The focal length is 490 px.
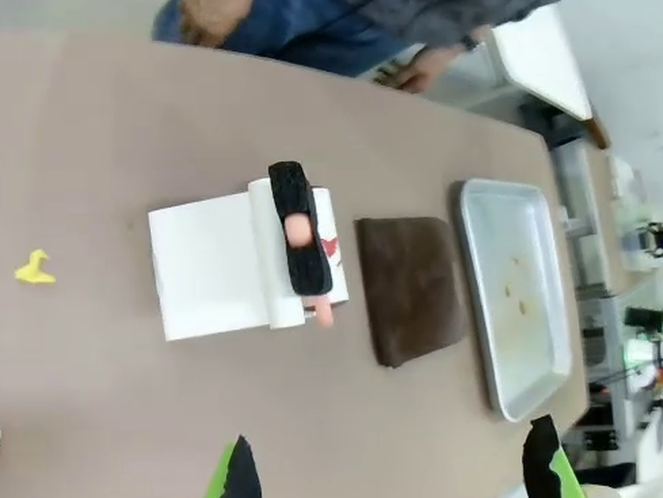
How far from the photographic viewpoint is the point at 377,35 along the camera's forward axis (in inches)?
26.94

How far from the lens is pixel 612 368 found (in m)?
1.676

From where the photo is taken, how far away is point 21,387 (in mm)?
281

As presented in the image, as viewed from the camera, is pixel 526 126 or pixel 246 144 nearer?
pixel 246 144

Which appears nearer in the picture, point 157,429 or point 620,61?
point 157,429

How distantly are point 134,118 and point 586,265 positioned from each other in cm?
294.5

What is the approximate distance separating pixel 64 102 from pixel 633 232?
2.090m

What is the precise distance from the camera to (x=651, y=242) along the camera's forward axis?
173.2 centimetres

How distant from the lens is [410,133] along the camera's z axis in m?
0.636

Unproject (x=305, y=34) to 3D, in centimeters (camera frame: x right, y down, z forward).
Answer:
(-3.9, -31.6, 68.0)

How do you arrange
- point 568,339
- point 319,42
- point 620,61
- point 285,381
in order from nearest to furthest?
1. point 285,381
2. point 319,42
3. point 568,339
4. point 620,61

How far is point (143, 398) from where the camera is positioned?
34.1cm

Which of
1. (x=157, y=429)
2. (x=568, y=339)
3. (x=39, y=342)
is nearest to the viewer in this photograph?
(x=39, y=342)

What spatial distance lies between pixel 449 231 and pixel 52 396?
503 millimetres

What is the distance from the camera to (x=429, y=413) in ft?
1.826

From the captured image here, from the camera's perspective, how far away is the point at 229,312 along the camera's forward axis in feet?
1.172

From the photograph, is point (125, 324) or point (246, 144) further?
point (246, 144)

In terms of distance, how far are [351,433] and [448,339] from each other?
18.4 centimetres

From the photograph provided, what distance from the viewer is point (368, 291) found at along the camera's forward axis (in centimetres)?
52.1

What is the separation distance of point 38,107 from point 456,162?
21.77 inches

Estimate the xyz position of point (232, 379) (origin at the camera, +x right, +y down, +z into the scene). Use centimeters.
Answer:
(-8.3, 10.8, 39.6)

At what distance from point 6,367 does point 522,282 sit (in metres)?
0.735

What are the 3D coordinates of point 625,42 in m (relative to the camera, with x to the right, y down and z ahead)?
(2.034, -1.490, 2.818)
